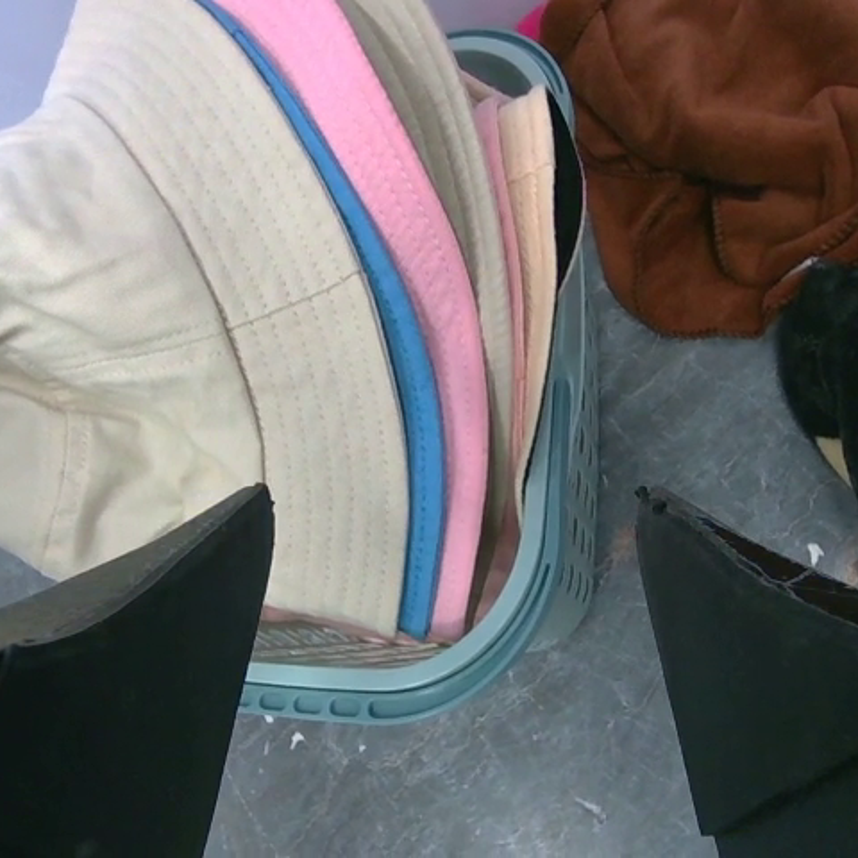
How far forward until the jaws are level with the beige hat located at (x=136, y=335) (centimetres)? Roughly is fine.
around 8 centimetres
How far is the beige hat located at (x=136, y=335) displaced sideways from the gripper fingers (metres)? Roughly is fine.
left by 0.10 metres
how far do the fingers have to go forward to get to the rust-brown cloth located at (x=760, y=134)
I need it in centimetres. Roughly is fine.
around 27 centimetres
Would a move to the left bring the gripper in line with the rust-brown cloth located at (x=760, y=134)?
no
